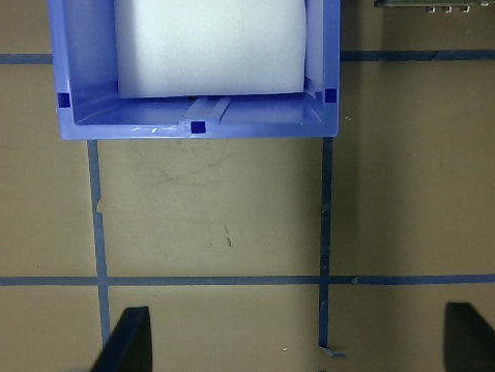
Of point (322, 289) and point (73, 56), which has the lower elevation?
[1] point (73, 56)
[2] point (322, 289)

[2] point (322, 289)

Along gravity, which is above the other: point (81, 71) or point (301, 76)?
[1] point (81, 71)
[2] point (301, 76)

[1] point (81, 71)

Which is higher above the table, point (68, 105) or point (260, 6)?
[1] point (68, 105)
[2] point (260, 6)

[1] point (68, 105)

